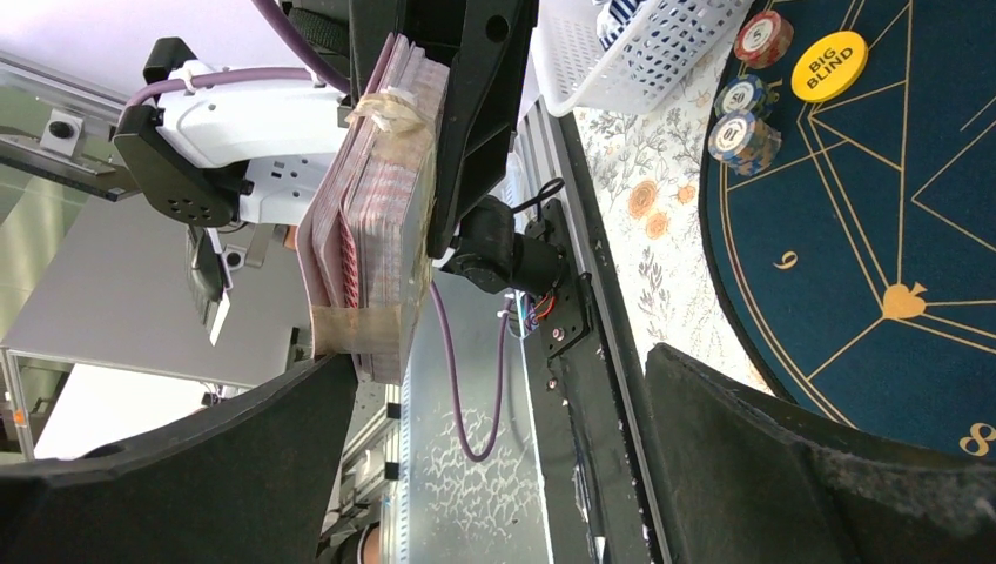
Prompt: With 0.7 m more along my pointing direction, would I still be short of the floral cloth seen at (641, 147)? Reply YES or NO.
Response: NO.

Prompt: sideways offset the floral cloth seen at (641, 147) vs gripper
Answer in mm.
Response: Approximately 147 mm to the right.

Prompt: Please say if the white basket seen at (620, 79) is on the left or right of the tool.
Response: The white basket seen at (620, 79)? right.

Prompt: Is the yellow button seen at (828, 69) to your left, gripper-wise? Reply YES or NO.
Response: NO.

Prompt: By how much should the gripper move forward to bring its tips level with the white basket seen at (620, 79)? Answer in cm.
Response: Looks like 36.8 cm.

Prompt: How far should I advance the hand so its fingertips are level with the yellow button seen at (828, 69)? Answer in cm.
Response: About 27.0 cm.

